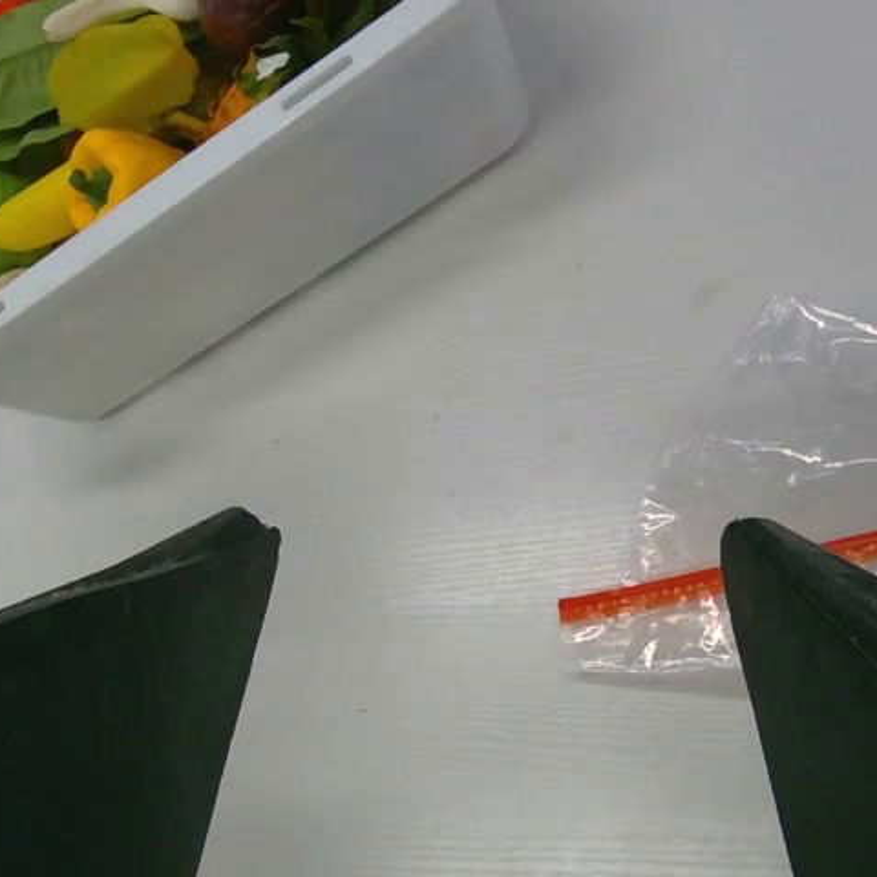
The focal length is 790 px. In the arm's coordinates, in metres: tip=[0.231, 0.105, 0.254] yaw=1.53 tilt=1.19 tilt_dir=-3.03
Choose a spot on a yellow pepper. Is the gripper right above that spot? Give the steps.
Yellow pepper: pixel (123, 72)
Spot straight below the gripper: (680, 615)
Error right in the picture ≈ -0.267 m
Error up in the picture ≈ 0.284 m
Picture right, in the arm's axes = (cos(yaw), sin(yaw)) = (cos(1.53), sin(1.53)) = (0.041, 0.999)
Picture up, in the arm's axes = (-sin(yaw), cos(yaw)) = (-0.999, 0.041)
Move = error right × picture right + error up × picture up = -0.267 × (0.041, 0.999) + 0.284 × (-0.999, 0.041) = (-0.295, -0.255) m
New position = tip + move = (0.231, 0.105) + (-0.295, -0.255) = (-0.064, -0.150) m
Distance to move = √((-0.295)² + (-0.255)²) = 0.390 m
Lined up (within 0.02 m)? 0.390 ≥ 0.02, so no
